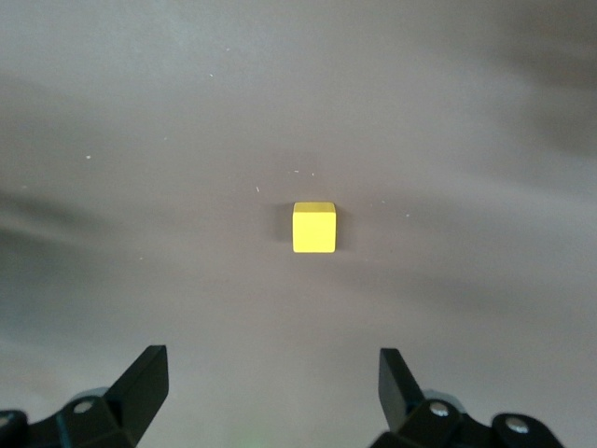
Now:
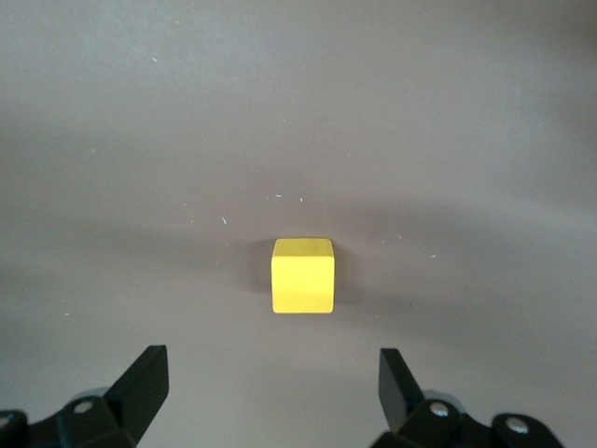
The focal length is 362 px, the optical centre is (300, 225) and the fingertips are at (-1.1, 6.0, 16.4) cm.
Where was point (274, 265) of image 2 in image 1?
[294, 220]
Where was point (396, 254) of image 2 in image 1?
[382, 214]
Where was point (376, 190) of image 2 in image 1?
[367, 168]
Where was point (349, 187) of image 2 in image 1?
[347, 165]
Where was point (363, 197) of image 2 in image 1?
[358, 173]
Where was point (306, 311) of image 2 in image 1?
[316, 251]
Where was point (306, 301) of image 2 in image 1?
[316, 244]
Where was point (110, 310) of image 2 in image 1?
[170, 256]
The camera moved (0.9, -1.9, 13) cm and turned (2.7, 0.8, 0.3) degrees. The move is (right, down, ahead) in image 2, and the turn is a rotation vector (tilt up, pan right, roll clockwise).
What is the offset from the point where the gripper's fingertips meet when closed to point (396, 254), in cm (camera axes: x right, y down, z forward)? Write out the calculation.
In image 1: (382, 214)
Lens distortion: small
With the camera's turn undone = (382, 214) rotated by (-2.7, -0.8, -0.3) degrees = (377, 231)
Shift in y = 231 - 254 = -23 px
Pixels from centre = 231 - 225 = 6 px
Depth = (focal length · move down - pixels from centre · move ahead) / shift = (362 · (-1.9) - 6 · 13) / (-23) = (-687.8 - 78) / (-23) = -765.8 / (-23) = 33.3 cm
Right of the camera = (x - centre x) · depth / focal length = (396 - 300) · 33.3 / 362 = 8.8 cm
Down from the camera = (y - centre y) · depth / focal length = (254 - 225) · 33.3 / 362 = 2.7 cm
From the fingertips = (right, down, depth) - fingertips = (8.8, 2.7, 33.3) - (-1.1, 6.0, 16.4) = (9.9, -3.3, 16.9) cm
Between the fingers? no
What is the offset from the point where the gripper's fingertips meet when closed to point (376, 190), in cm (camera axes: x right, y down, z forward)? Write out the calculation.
In image 1: (367, 168)
Lens distortion: small
With the camera's turn undone = (367, 168) rotated by (-2.7, -0.8, -0.3) degrees = (361, 185)
Shift in x = 361 - 376 = -15 px
Pixels from centre = 361 - 300 = 61 px
Depth = (focal length · move right - pixels from centre · move ahead) / shift = (362 · 0.9 - 61 · 13) / (-15) = (325.8 - 793) / (-15) = -467.2 / (-15) = 31.1 cm
Right of the camera = (x - centre x) · depth / focal length = (376 - 300) · 31.1 / 362 = 6.5 cm
Down from the camera = (y - centre y) · depth / focal length = (190 - 225) · 31.1 / 362 = -3.0 cm
From the fingertips = (right, down, depth) - fingertips = (6.5, -3.0, 31.1) - (-1.1, 6.0, 16.4) = (7.6, -9.0, 14.7) cm
Between the fingers? no
